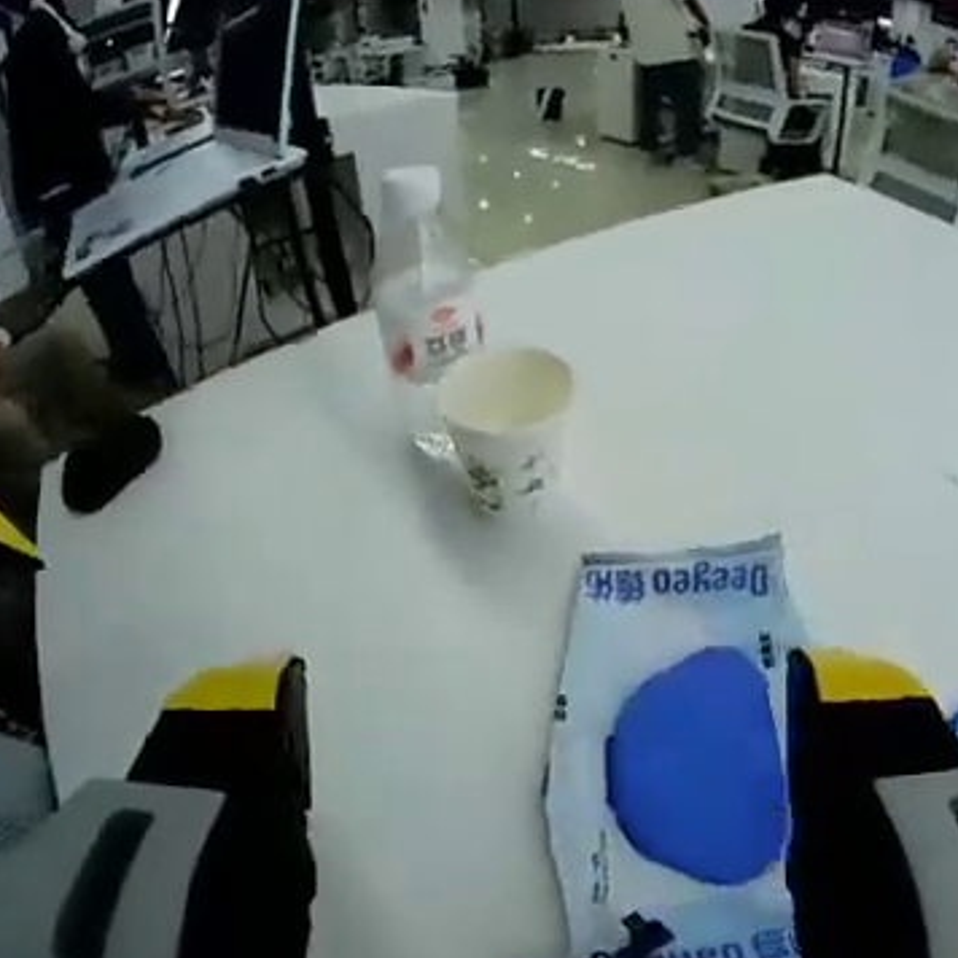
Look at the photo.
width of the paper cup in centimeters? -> Around 5.4 centimetres across.
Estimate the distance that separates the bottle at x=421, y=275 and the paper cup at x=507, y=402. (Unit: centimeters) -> Straight line: 7.9 centimetres.
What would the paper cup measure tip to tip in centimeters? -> I make the paper cup about 8.3 centimetres.
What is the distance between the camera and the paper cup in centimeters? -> I'd estimate 28.7 centimetres.
